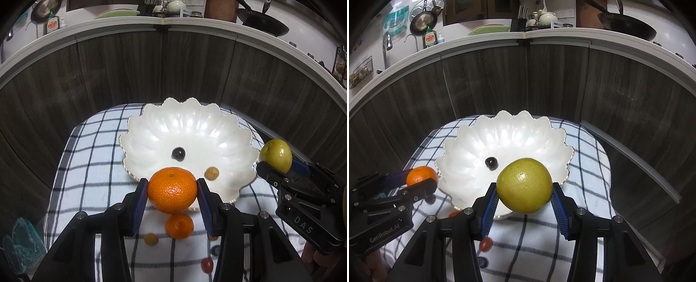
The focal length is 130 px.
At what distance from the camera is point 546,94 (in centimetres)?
64.4

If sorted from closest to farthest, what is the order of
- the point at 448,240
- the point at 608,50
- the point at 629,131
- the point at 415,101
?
the point at 448,240 < the point at 608,50 < the point at 629,131 < the point at 415,101

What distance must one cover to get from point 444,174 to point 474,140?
13.5 cm

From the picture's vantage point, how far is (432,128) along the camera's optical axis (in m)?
0.53

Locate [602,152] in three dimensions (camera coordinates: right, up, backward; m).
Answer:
(0.216, -0.007, -0.324)

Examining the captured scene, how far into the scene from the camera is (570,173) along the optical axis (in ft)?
0.92

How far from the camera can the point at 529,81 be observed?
2.302 ft

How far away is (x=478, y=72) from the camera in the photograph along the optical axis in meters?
0.53

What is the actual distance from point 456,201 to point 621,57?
55.4 centimetres

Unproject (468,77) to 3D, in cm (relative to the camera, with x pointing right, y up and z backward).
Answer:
(-26.0, 33.1, -51.3)

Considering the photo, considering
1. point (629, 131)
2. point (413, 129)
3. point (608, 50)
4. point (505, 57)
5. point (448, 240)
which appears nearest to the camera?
point (448, 240)

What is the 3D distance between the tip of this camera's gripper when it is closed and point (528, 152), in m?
0.20

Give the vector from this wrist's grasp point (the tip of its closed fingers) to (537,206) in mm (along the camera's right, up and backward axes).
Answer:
(8, -5, 37)

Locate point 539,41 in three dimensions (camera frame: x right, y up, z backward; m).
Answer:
(0.070, 0.515, -0.479)

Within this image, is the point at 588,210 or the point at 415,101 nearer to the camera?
the point at 588,210

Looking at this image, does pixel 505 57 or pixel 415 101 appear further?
pixel 505 57

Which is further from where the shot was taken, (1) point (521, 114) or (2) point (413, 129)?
(2) point (413, 129)

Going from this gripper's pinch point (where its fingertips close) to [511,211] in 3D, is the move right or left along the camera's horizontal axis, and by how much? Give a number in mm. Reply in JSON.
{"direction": "left", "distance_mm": 20}

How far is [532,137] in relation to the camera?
1.114 feet

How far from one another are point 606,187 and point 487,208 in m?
0.26

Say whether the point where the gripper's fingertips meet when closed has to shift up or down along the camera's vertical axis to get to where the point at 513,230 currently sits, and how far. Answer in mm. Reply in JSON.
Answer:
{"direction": "down", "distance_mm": 102}

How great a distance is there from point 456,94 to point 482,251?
2.000ft

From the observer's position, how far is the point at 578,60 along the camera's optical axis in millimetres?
396

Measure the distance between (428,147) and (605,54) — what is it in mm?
666

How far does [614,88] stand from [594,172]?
0.30m

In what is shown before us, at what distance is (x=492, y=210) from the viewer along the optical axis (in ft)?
0.29

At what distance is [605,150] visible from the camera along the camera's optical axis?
0.48 meters
